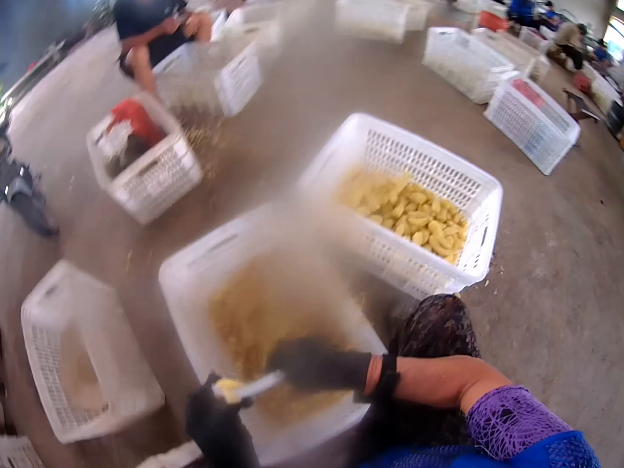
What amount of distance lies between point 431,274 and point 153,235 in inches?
37.53

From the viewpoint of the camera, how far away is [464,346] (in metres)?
0.327

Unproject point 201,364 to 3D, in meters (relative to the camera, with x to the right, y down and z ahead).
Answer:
(-0.232, 0.282, 0.495)

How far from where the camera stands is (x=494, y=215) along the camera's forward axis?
619 mm

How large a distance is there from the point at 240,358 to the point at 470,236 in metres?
0.785

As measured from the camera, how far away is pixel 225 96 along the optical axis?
1090mm

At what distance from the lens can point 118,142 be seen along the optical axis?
3.233 ft

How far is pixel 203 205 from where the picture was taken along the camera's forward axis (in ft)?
3.407

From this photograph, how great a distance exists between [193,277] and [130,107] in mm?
921

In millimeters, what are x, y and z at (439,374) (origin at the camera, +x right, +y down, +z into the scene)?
(173, 185, 295)

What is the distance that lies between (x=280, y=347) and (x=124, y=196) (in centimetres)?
72.5

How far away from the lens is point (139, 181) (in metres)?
0.787

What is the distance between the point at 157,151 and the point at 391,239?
30.40 inches

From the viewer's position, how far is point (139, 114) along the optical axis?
974 millimetres

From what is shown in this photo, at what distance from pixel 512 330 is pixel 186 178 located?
1338mm

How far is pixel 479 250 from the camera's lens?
2.034 ft

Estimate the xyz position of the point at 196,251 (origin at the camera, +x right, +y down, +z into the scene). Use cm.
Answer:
(-28.8, 4.5, 63.5)

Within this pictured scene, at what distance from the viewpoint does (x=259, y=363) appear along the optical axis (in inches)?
27.96
